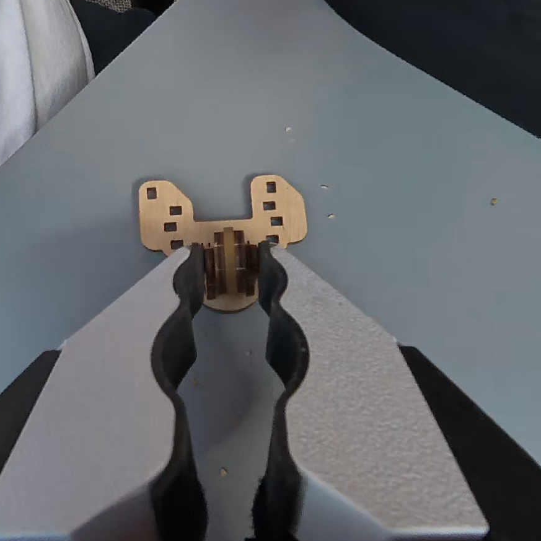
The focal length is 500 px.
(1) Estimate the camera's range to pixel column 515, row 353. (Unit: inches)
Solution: 6.8 in.
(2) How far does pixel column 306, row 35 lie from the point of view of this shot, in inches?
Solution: 7.8 in.
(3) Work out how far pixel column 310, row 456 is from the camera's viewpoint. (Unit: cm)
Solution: 7.3 cm.
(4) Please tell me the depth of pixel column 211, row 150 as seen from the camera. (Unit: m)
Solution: 0.183 m.
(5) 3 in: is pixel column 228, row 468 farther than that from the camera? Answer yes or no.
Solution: Yes.
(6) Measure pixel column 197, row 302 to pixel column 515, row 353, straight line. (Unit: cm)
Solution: 11.2 cm.
